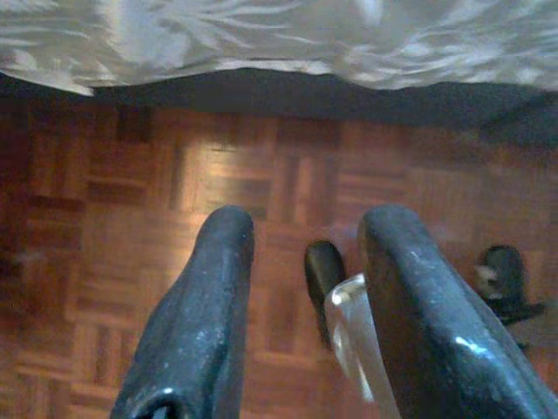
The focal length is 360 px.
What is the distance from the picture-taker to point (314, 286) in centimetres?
61.9

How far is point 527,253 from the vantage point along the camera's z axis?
2.088 feet

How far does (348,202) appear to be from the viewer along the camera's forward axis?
0.66 meters

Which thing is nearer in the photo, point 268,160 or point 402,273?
point 402,273

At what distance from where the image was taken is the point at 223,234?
0.265 feet

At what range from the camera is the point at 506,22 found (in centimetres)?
26.1

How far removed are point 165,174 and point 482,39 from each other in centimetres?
56.9

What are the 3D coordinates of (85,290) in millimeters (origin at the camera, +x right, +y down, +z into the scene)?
(-397, 166, 707)

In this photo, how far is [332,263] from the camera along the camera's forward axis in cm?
62.5

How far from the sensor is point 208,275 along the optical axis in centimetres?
6.6

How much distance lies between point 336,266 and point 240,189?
0.758 feet

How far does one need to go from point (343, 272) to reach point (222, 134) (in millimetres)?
344

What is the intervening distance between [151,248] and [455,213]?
0.58 m

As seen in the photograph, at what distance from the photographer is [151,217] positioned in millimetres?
692

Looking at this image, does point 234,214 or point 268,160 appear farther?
point 268,160

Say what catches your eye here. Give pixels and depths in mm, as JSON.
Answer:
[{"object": "parquet floor", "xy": [114, 227], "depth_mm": 700}]

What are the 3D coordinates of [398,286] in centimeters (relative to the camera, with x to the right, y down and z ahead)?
(2.3, 1.6, 7.0)

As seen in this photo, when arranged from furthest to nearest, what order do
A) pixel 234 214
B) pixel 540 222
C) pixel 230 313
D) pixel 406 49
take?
pixel 540 222 > pixel 406 49 > pixel 234 214 > pixel 230 313
